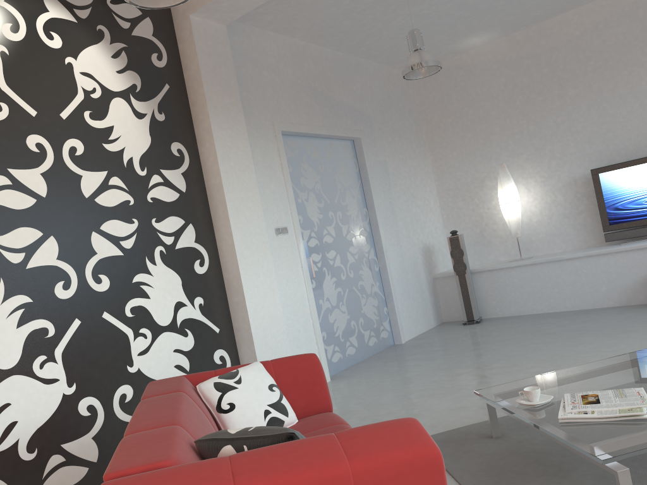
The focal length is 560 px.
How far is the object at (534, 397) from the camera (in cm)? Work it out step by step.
Opposite edges: (518, 392), (551, 401)
Actual size ~ 16.5 cm
Size in the image = sqrt((551 - 518)**2 + (401 - 392)**2) = 34 px
Distance = focal length * actual size / size in the image = 560 * 16.5 / 34 = 271.8 cm
